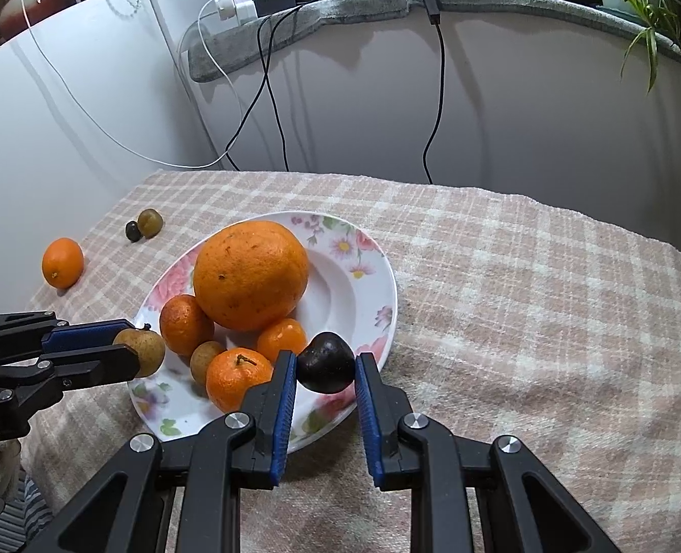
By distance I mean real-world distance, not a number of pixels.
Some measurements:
* **the point at (501, 330) distance from the point at (304, 474):** 14 cm
* **camera-to-point at (335, 76) distance:** 39 cm
* **the point at (505, 155) observed depth:** 36 cm
* **distance from camera to the point at (239, 226):** 18 cm
* **the point at (304, 474) camera range:** 14 cm
* **further back: the point at (304, 121) or the point at (501, 330):** The point at (304, 121)
* **the point at (170, 378) depth from viewpoint:** 17 cm
